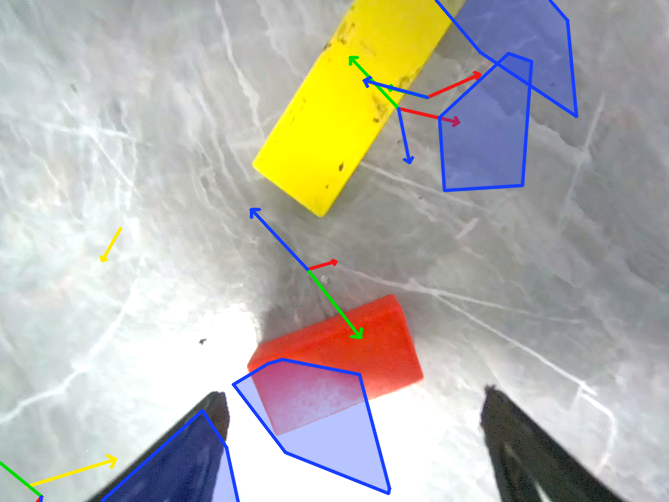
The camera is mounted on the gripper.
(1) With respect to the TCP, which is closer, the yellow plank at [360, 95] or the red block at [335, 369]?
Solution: The red block.
